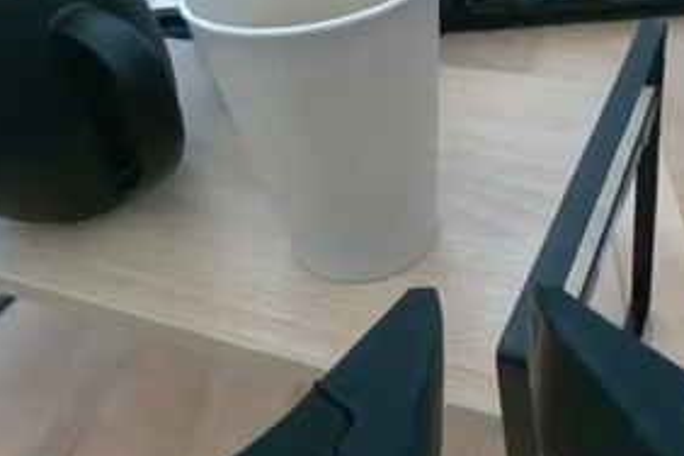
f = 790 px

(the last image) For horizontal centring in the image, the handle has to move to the right.
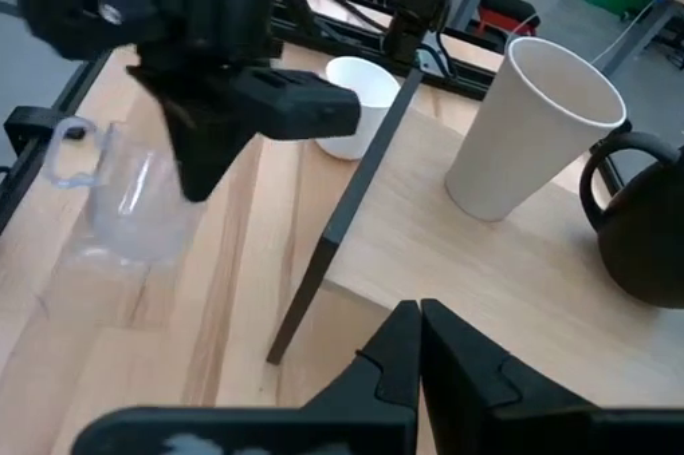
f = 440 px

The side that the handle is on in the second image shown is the right.
